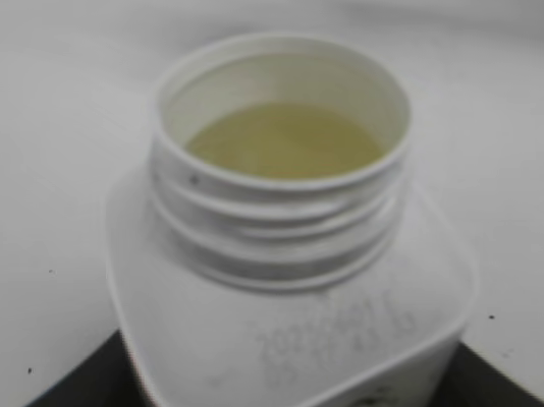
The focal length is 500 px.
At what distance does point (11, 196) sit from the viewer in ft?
0.663

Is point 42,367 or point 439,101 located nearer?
point 42,367

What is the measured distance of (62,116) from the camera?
0.228 m

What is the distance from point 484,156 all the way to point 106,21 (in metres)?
0.208

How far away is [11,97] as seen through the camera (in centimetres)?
24.1

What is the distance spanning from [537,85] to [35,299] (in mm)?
225

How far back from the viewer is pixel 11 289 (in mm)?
177

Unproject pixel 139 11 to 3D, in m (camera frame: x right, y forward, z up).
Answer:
(-0.075, 0.282, 0.108)

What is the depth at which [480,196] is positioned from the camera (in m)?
0.188

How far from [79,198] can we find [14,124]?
2.43 inches

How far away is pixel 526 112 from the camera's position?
0.216m

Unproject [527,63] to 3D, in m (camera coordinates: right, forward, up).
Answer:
(0.120, 0.238, 0.066)

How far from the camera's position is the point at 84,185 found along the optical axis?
0.201 meters

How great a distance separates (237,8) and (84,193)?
0.144m

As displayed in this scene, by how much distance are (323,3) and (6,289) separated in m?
0.212

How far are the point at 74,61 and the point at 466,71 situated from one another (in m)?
0.192

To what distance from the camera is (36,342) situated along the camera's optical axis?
6.44 inches

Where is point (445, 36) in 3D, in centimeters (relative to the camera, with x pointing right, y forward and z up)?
(8.8, 25.5, 8.5)

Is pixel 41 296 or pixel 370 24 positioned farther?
pixel 370 24

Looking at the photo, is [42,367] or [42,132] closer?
[42,367]

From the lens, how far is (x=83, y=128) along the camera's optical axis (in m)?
0.222
